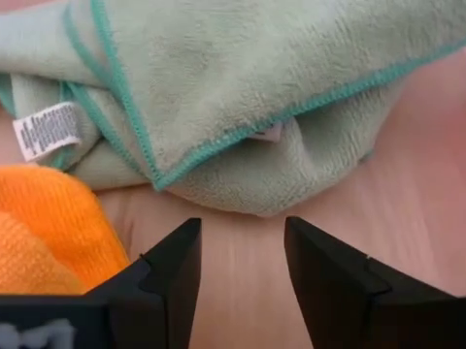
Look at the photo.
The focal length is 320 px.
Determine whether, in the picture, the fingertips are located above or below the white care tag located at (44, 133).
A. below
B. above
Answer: A
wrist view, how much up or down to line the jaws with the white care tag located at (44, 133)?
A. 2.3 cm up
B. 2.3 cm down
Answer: A
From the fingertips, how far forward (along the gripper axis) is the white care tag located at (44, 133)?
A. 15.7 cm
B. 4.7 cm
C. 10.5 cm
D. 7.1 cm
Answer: B
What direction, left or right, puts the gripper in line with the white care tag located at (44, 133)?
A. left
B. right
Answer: A
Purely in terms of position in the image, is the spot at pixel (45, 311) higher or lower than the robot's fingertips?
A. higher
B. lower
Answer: B
